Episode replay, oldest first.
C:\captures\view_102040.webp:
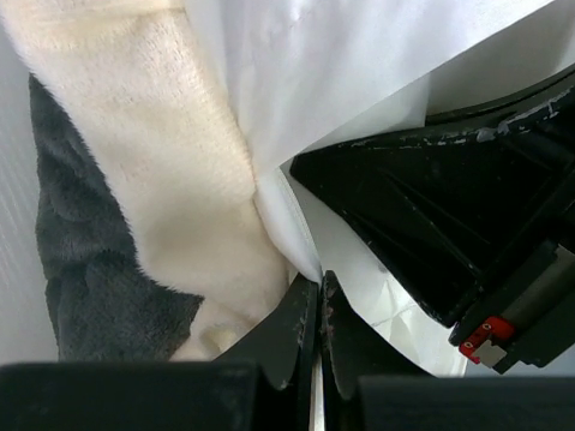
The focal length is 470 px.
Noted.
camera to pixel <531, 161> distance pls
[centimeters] about 12.0 cm
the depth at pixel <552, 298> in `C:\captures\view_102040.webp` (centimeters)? about 11.5 cm
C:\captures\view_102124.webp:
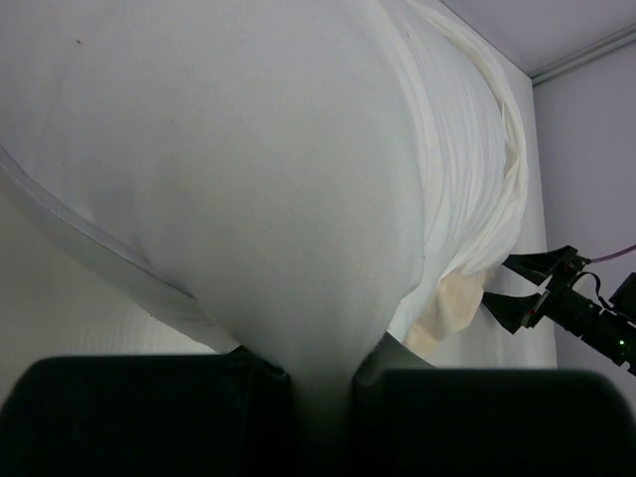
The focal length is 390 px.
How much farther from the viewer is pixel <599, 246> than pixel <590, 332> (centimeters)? about 26.2 cm
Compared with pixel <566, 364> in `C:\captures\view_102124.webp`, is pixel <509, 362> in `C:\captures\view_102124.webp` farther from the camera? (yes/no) no
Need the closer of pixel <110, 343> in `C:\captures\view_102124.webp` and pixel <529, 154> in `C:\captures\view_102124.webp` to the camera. pixel <110, 343> in `C:\captures\view_102124.webp`
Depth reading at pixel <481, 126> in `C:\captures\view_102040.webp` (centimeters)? about 12.4 cm
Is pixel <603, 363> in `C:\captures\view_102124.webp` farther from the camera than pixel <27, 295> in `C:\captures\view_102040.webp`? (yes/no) yes
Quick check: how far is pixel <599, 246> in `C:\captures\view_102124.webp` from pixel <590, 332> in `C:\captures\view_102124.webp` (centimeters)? about 35.1 cm
